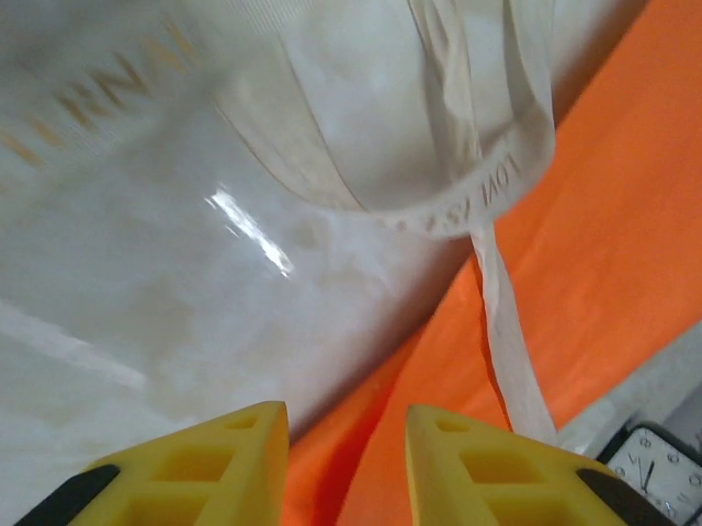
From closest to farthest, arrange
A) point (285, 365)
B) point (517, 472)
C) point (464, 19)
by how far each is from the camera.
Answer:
point (517, 472) < point (464, 19) < point (285, 365)

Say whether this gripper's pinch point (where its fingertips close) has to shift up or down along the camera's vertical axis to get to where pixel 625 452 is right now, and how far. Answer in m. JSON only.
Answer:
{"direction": "down", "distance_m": 0.197}

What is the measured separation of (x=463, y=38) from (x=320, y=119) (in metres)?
0.058

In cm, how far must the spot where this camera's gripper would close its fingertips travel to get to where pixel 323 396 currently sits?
10.8

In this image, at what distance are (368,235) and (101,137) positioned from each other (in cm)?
9.3

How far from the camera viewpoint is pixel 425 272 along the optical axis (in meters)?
0.192

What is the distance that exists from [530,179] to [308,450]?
0.145 meters

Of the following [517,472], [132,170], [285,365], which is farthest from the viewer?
[285,365]

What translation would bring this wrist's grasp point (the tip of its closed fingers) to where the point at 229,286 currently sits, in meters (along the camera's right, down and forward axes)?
(-0.039, -0.028, 0.050)

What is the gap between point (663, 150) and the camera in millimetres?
192

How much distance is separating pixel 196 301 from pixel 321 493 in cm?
11.7

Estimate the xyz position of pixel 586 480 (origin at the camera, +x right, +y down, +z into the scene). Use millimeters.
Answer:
(35, 31, 61)

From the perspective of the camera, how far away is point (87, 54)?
0.096m

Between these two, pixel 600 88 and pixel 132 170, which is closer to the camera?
pixel 132 170

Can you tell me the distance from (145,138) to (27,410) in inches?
3.56

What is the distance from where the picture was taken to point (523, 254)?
0.189m

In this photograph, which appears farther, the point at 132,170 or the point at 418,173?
the point at 418,173

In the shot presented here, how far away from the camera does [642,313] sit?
0.244 meters

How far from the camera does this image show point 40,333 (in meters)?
0.120

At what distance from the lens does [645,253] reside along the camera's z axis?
22.3 centimetres

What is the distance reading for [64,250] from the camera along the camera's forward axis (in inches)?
4.44

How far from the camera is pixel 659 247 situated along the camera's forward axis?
0.223 meters

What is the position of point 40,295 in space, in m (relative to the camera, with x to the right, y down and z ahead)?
(-0.082, 0.008, 0.115)

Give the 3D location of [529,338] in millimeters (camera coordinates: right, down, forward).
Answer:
(96, 37, 223)

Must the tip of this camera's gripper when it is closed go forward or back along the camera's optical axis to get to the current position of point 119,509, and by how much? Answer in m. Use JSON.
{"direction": "back", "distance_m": 0.039}

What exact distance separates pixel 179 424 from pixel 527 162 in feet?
0.550
